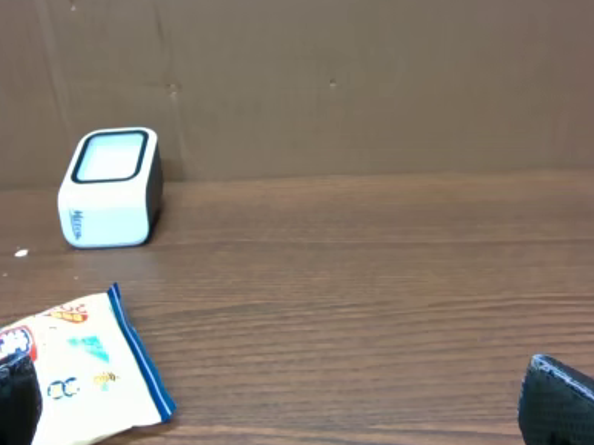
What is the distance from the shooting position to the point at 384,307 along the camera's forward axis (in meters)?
0.401

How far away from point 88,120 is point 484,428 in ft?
1.810

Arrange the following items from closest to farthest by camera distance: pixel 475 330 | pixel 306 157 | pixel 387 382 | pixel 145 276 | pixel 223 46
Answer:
pixel 387 382 → pixel 475 330 → pixel 145 276 → pixel 223 46 → pixel 306 157

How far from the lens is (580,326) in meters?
0.374

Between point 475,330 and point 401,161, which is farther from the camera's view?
point 401,161

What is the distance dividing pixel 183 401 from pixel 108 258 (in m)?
0.211

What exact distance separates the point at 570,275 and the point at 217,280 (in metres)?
0.301

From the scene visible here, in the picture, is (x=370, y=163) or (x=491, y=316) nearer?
(x=491, y=316)

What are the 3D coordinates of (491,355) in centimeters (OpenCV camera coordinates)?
(13.3, 9.1, 35.1)

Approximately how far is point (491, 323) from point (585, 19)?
0.383 m

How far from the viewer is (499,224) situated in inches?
20.06

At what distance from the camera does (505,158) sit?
0.630m

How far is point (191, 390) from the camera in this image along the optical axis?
334 millimetres

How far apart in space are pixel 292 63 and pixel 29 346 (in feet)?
1.331

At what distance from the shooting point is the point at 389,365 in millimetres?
347

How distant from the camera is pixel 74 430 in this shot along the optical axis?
29.0cm

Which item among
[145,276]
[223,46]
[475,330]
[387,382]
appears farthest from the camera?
[223,46]

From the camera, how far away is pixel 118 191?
1.583 ft

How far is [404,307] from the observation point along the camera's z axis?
400mm

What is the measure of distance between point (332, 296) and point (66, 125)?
42.6 centimetres

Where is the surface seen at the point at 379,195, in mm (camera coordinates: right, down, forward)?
(95, -32, 581)

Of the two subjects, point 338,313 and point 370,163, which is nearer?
point 338,313

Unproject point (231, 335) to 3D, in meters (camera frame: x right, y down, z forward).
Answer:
(-0.050, 0.085, 0.380)
